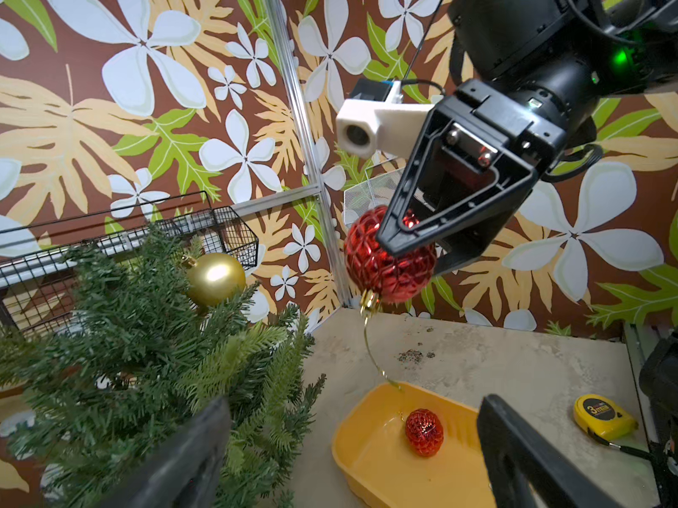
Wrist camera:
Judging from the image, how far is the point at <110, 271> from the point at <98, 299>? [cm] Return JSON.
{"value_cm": 2.2}
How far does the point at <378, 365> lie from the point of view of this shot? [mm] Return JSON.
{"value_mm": 638}
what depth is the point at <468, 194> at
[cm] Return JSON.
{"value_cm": 15.9}
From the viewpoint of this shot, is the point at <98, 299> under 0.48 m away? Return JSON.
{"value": true}
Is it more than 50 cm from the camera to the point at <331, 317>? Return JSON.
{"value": true}
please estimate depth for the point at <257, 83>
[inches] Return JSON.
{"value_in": 30.9}
